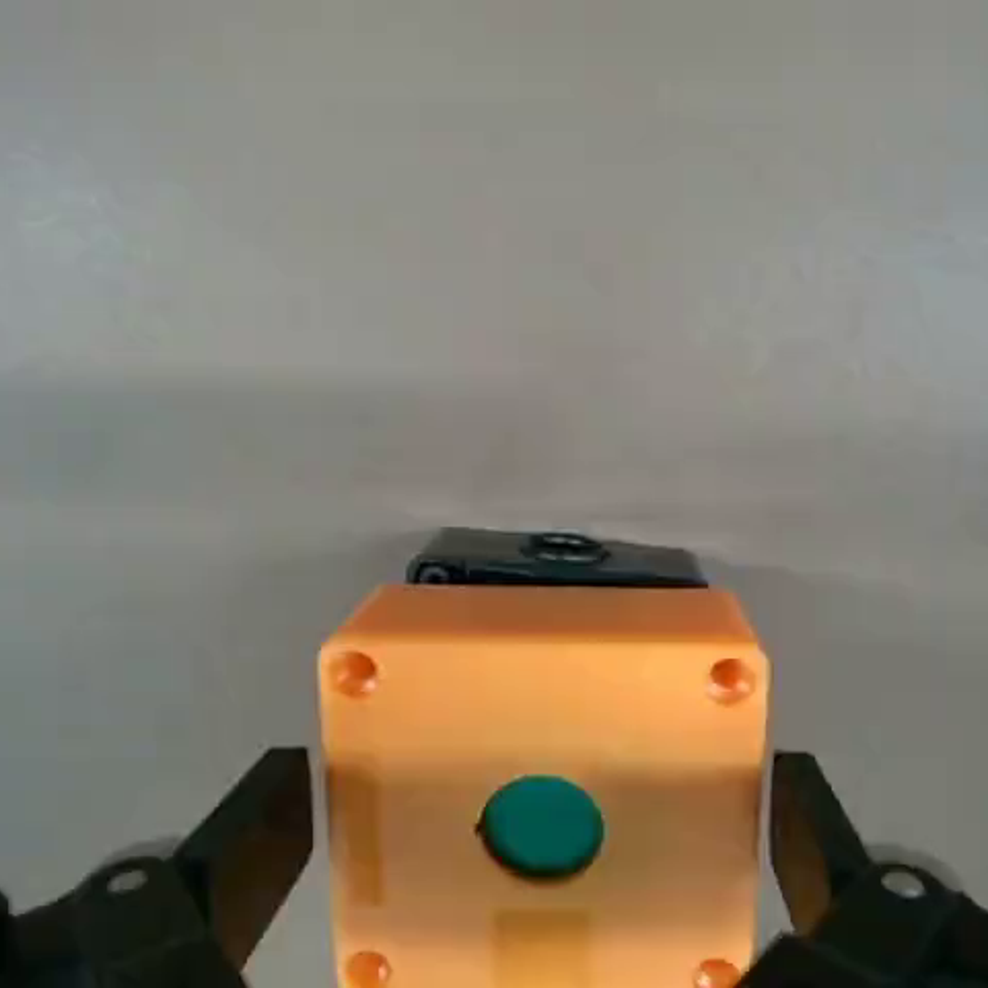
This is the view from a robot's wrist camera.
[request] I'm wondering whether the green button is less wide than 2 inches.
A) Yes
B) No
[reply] A
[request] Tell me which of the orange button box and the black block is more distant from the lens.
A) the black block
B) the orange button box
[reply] A
